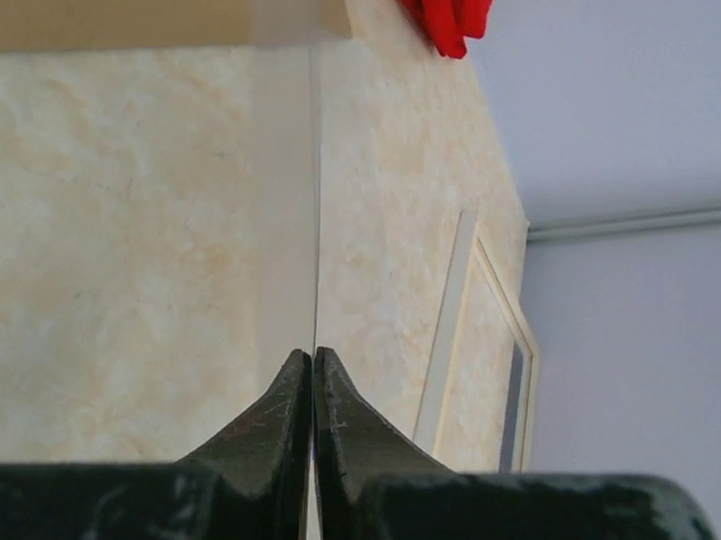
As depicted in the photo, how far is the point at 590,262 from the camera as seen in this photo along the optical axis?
94.3 cm

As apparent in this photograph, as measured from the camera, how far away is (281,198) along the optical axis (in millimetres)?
371

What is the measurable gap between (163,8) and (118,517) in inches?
12.62

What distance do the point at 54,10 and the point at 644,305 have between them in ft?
2.793

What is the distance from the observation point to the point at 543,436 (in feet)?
2.604

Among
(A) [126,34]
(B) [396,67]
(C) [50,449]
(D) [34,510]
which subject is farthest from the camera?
(B) [396,67]

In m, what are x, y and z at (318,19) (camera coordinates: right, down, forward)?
(-0.033, -0.194, 0.430)

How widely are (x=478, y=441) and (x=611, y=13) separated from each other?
1.818ft

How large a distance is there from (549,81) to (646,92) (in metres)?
0.127

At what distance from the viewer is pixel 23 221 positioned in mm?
219

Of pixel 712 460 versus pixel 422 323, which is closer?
pixel 422 323

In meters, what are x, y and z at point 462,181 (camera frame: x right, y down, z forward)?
(0.124, -0.109, 0.690)

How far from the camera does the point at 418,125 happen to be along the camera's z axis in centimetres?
58.7

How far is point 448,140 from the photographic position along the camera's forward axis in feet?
2.164

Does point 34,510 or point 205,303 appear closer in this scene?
point 34,510

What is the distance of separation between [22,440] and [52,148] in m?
0.124

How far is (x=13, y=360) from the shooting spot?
0.690 ft

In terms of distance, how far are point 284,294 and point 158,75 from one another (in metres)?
0.152

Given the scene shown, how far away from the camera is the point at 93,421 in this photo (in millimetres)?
238

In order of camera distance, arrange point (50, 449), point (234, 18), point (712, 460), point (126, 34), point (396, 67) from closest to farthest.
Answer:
point (50, 449) → point (126, 34) → point (234, 18) → point (396, 67) → point (712, 460)

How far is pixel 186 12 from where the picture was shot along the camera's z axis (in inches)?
12.17

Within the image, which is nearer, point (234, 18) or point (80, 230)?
point (80, 230)

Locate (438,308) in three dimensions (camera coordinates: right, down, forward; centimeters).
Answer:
(8.2, 4.1, 59.3)
